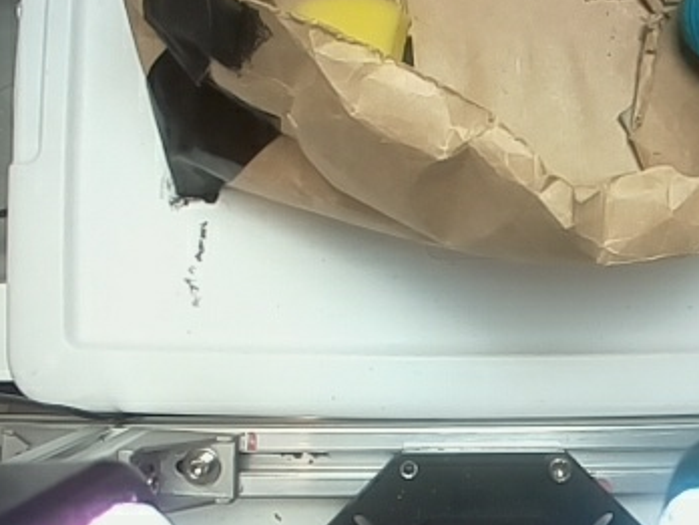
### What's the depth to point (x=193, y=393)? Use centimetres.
Estimated at 28.6 cm.

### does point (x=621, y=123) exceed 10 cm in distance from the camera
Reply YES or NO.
YES

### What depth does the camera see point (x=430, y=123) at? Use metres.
Estimated at 0.173 m.

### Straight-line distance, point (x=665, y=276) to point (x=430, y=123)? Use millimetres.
Just about 156 mm.

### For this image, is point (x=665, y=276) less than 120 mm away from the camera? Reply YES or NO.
NO

